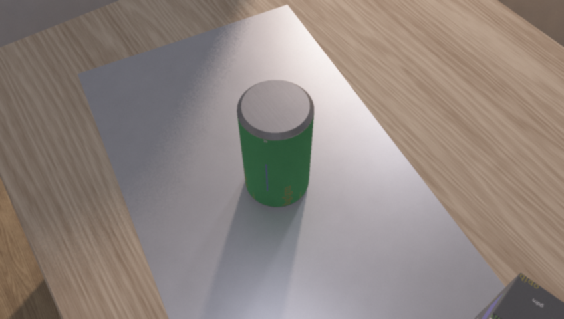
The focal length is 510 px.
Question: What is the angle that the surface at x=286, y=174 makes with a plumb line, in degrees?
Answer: about 0°

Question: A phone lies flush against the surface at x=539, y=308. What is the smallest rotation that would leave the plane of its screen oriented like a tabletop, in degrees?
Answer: about 0°

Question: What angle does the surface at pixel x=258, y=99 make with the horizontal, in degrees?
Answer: about 0°

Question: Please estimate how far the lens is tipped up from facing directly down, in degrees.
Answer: about 34°

